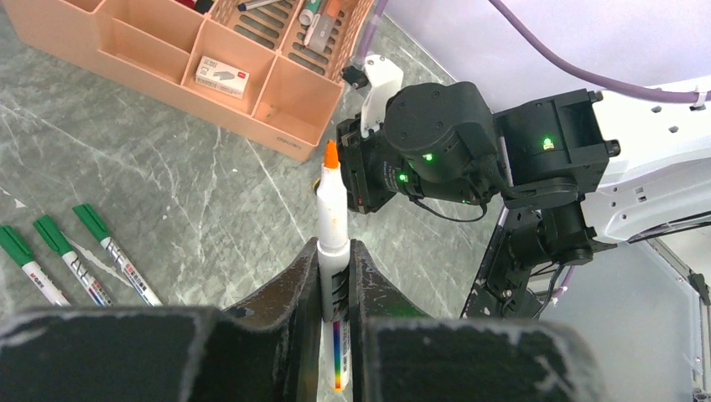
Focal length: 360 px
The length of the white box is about 5.4 centimetres.
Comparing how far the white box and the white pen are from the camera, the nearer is the white pen.
